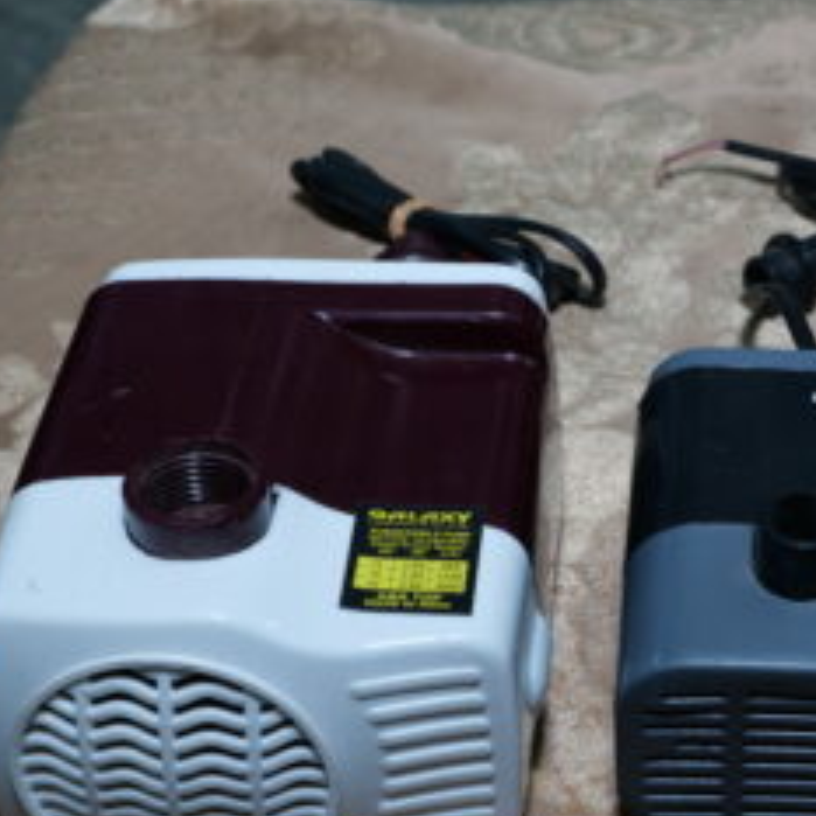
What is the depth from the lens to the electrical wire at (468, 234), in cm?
57.4
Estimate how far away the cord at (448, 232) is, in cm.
57.4
